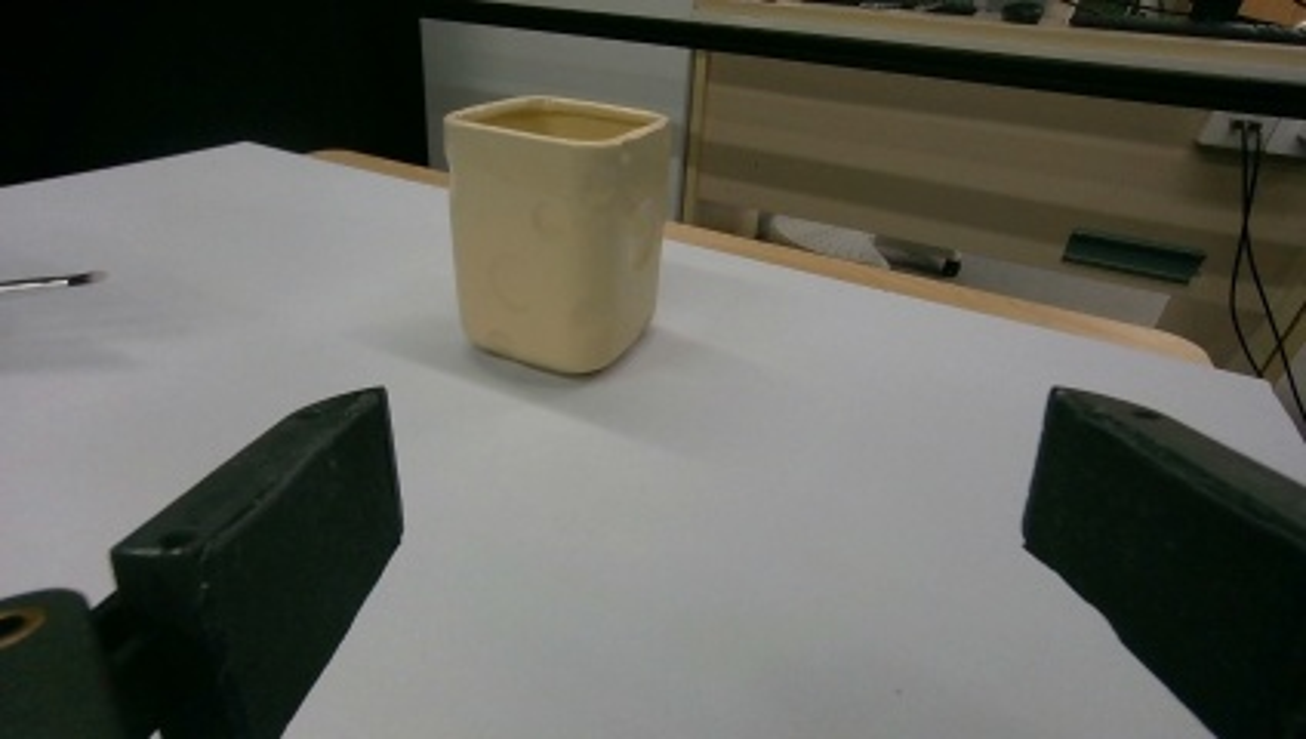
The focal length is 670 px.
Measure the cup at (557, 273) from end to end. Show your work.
Physical span ≈ 13.5 cm
Endpoints: (557, 100), (557, 371)
Apparent span = 371 - 100 = 271 px
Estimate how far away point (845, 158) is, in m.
1.413
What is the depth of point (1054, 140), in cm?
121.6
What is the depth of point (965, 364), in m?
0.349
